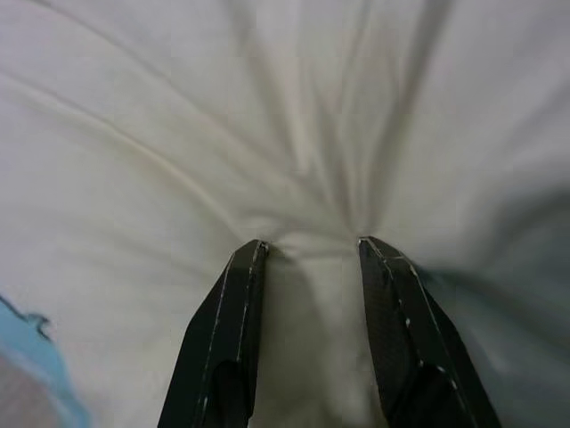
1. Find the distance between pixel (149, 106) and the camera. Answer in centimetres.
About 10.7 cm
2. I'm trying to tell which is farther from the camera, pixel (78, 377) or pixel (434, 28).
Pixel (78, 377)
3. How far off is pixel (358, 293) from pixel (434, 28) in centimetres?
About 7.0 cm
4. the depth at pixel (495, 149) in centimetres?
About 9.0 cm
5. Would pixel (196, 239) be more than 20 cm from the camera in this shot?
No
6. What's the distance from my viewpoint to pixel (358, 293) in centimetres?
About 10.4 cm
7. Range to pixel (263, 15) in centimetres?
About 9.5 cm
